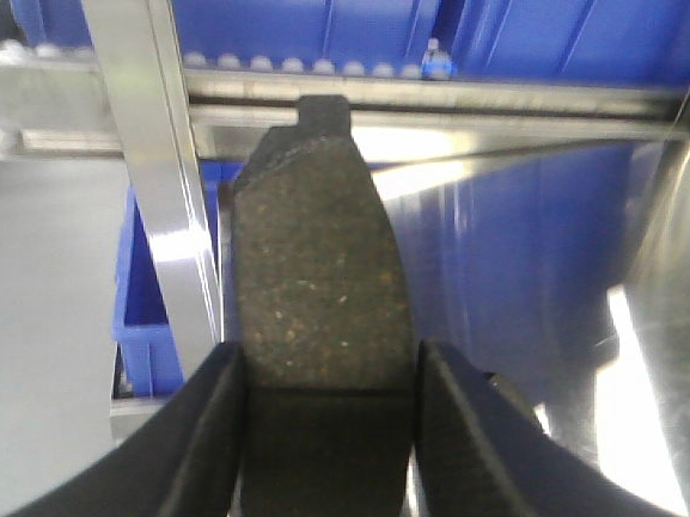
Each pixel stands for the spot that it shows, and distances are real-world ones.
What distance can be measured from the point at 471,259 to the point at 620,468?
19.7cm

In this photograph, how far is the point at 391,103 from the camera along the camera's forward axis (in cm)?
62.4

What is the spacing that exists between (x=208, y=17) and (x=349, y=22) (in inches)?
6.03

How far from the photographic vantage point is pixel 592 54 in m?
0.692

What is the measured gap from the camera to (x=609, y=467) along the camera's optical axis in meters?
0.376

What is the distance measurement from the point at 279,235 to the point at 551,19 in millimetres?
650

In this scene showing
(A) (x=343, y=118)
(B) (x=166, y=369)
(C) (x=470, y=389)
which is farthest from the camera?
(B) (x=166, y=369)

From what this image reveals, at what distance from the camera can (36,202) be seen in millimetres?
1800

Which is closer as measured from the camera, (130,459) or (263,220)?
(130,459)

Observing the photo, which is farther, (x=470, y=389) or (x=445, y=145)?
(x=445, y=145)

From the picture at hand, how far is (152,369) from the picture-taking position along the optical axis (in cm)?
91.2

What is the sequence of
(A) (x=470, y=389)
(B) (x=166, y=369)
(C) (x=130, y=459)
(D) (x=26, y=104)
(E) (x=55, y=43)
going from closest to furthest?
(C) (x=130, y=459)
(A) (x=470, y=389)
(D) (x=26, y=104)
(E) (x=55, y=43)
(B) (x=166, y=369)

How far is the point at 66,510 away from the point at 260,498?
60mm

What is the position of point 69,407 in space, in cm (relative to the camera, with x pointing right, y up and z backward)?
(-60.6, -32.9, -131.2)

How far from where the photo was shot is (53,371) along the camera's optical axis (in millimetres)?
1376

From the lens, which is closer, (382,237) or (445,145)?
(382,237)

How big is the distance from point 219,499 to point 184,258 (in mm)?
561

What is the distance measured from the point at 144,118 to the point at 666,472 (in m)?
0.475

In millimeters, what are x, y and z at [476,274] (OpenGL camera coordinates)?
(111, -13, -499)

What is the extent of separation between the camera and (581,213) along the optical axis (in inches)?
22.30

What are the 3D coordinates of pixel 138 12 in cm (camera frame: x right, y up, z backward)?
(-16.2, 19.3, -45.4)

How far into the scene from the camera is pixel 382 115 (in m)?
0.605

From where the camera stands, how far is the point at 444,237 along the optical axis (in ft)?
1.750
